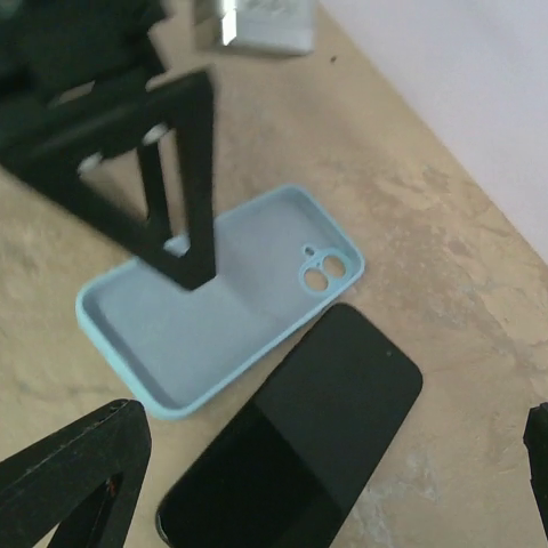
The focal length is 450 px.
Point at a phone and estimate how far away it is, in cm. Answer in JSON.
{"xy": [279, 482], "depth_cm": 20.4}
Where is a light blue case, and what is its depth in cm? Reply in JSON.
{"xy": [177, 345], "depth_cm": 21.4}
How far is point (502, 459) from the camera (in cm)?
27.4
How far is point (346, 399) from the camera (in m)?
0.236
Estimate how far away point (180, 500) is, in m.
0.185
